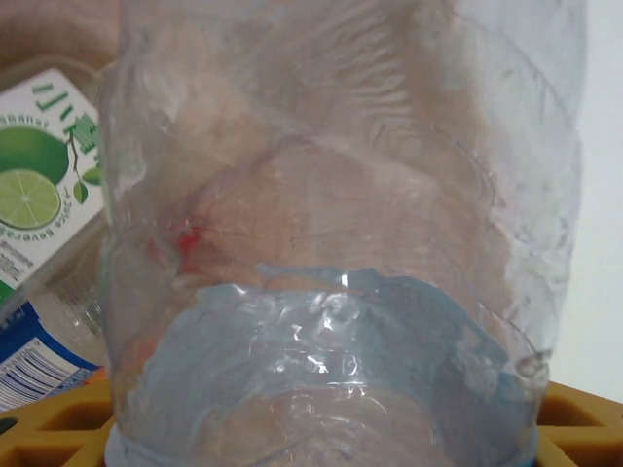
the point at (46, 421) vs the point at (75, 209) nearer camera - The point at (46, 421)
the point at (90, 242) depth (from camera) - 17 centimeters
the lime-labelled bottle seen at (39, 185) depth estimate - 15 centimeters
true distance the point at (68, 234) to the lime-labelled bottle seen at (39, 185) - 2 centimeters
